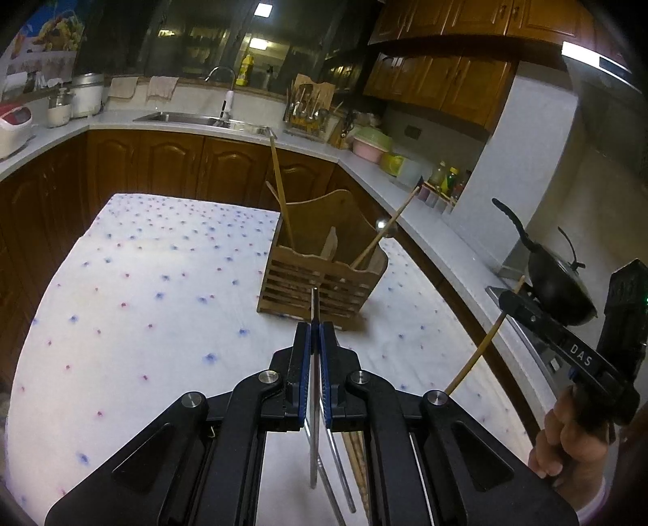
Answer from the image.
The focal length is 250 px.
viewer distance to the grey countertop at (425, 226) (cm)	79.7
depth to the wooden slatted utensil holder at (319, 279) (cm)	31.7
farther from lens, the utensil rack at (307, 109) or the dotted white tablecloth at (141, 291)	utensil rack
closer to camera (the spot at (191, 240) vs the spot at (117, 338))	spot at (117, 338)
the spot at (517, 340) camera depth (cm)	42.4
